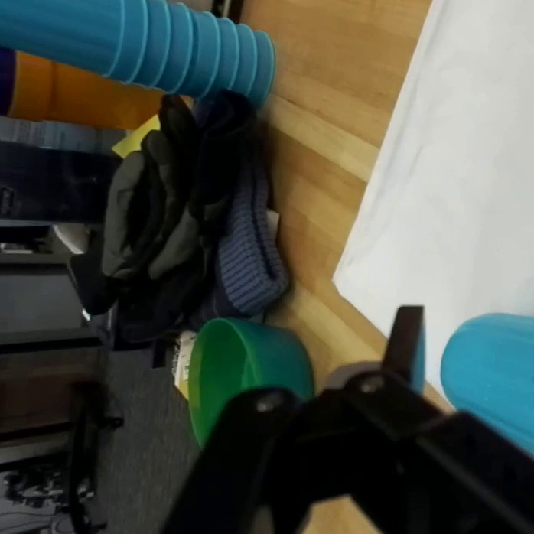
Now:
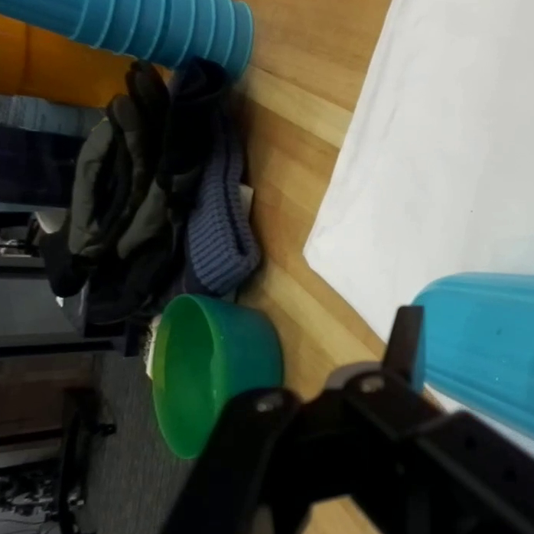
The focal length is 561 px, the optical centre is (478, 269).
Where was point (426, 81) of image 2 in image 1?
[450, 124]
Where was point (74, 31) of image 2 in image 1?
[108, 70]
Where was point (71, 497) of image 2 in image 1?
[81, 489]
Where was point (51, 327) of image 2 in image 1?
[57, 323]
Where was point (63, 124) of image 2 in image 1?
[81, 142]
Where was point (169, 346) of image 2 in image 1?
[203, 367]
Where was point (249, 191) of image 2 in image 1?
[275, 216]
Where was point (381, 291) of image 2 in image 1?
hidden
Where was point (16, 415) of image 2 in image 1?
[23, 410]
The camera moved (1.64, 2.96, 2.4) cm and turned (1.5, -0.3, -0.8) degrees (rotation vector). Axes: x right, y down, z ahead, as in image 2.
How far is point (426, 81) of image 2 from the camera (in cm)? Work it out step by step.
Same point in image 1: (450, 124)
Lens distortion: small
Corrected for the turn = (450, 124) rotated by (-1.5, 0.3, 0.8) degrees = (455, 139)
Parallax in y = 139 - 81 = 58 px
Pixels from centre = 139 - 269 = -130 px
Depth = (focal length · move down - pixels from centre · move ahead) / parallax = (561 · 2.96 - (-130) · 2.4) / 58 = (1660.56 - (-312)) / 58 = 1972.56 / 58 = 34.0 cm
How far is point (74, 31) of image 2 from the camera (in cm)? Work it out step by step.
Same point in image 1: (108, 70)
Lens distortion: small
Corrected for the turn = (108, 70) rotated by (-1.5, 0.3, 0.8) degrees = (118, 82)
Parallax in y = 82 - 31 = 51 px
Pixels from centre = 82 - 269 = -187 px
Depth = (focal length · move down - pixels from centre · move ahead) / parallax = (561 · 2.96 - (-187) · 2.4) / 51 = (1660.56 - (-448.8)) / 51 = 2109.36 / 51 = 41.4 cm
